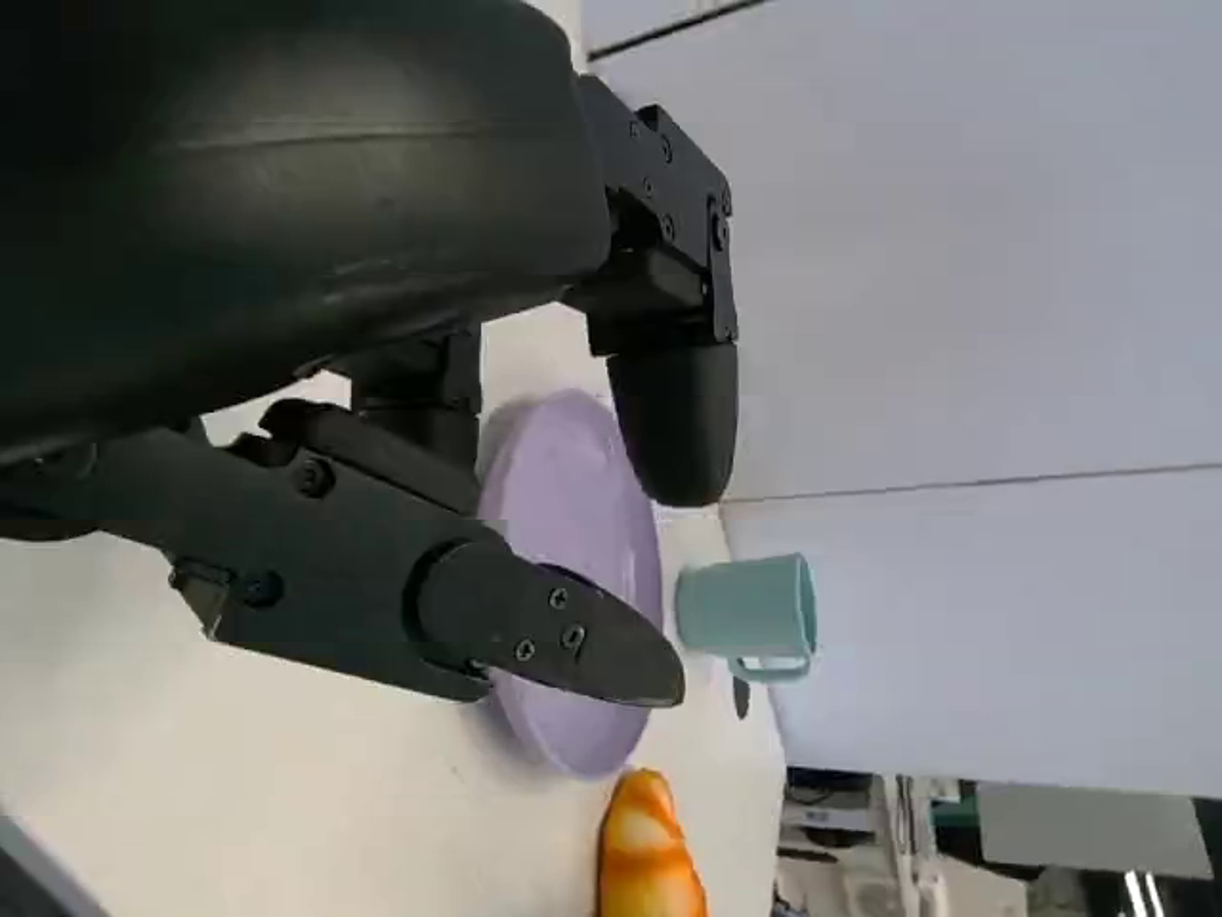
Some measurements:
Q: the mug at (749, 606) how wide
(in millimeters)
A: 115mm
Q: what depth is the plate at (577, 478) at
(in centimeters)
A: 45.5cm
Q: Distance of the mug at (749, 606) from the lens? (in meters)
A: 0.579m
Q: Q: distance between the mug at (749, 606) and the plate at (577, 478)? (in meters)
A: 0.203m
